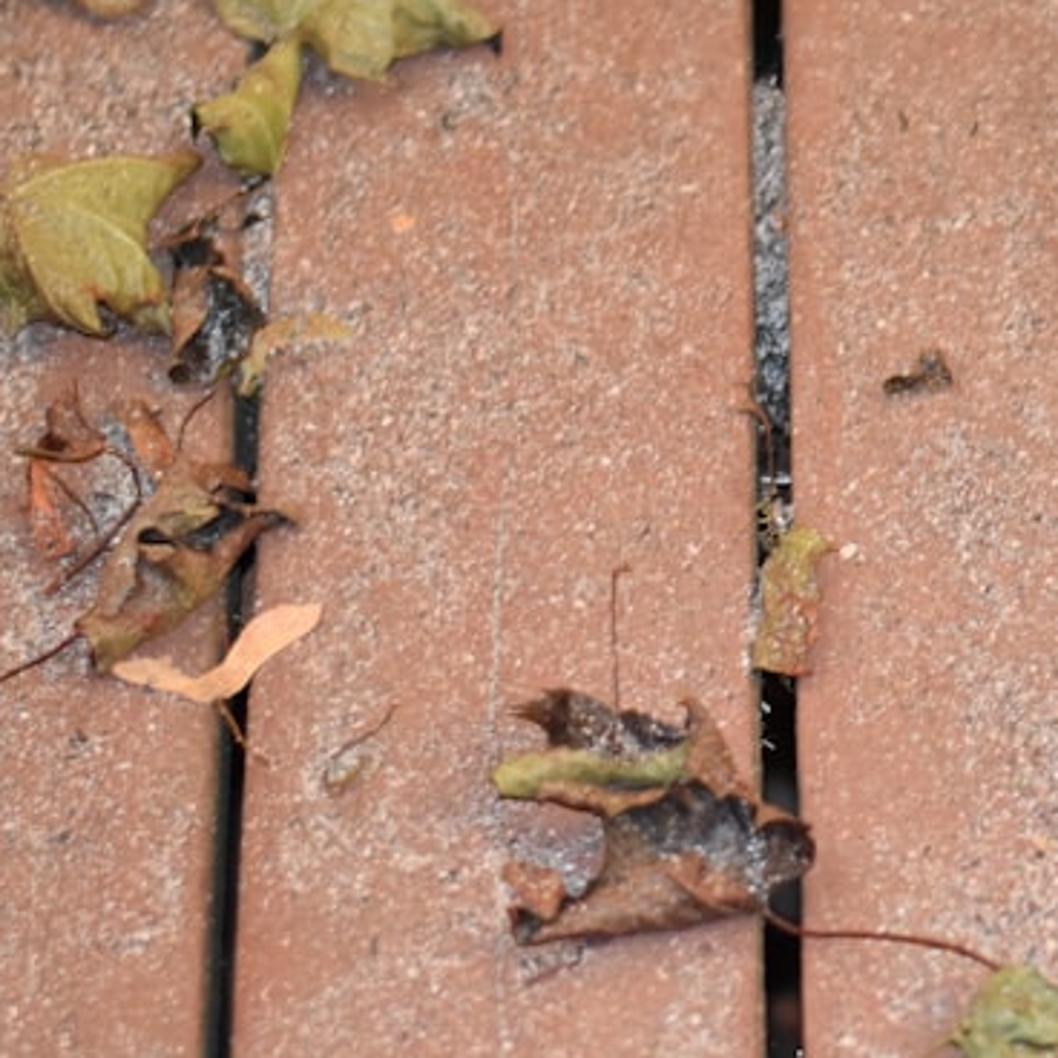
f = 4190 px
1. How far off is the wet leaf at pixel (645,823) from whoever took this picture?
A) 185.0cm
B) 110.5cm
B) 110.5cm
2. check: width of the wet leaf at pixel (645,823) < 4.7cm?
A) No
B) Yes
A) No
